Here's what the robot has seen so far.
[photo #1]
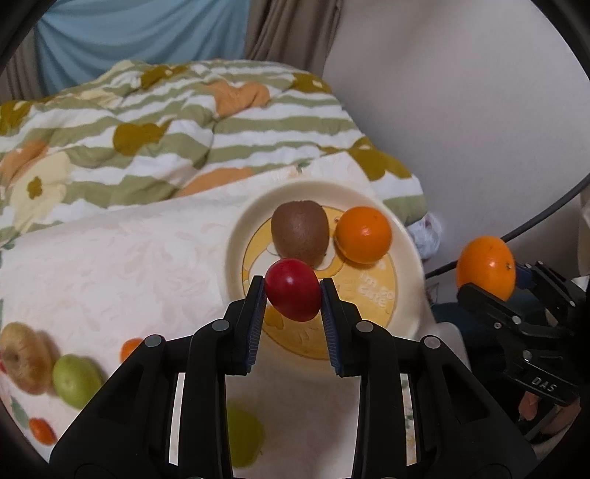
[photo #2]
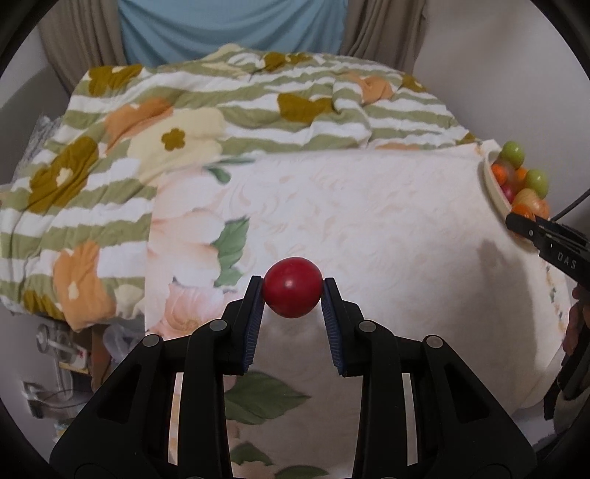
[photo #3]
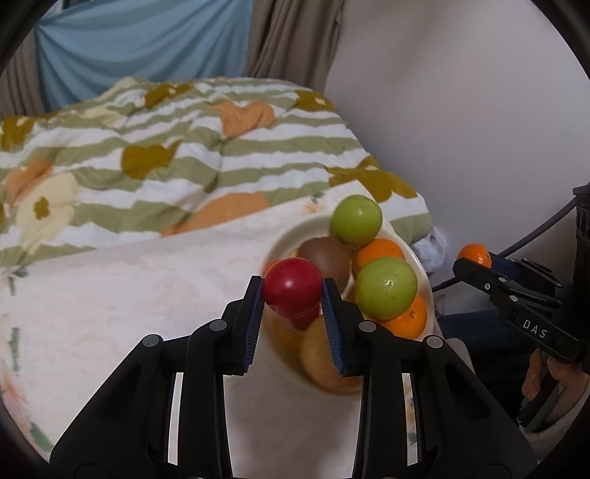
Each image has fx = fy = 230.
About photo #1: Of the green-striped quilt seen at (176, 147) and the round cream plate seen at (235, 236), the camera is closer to the round cream plate.
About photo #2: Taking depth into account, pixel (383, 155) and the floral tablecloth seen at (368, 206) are 0.09 meters apart.
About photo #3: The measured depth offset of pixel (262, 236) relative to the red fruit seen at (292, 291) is 0.16 meters.
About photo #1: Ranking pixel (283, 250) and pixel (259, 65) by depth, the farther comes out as pixel (259, 65).
